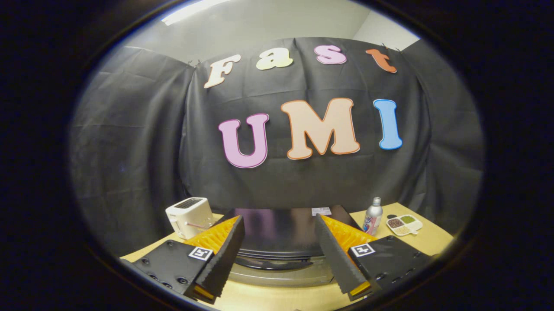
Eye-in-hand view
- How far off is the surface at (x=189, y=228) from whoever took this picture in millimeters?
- That's 382 millimeters.
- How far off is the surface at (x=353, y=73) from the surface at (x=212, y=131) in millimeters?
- It comes to 903 millimeters.
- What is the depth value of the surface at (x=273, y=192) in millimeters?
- 693 millimeters from the camera.
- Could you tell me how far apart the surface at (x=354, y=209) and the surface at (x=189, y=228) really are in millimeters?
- Close to 751 millimeters.
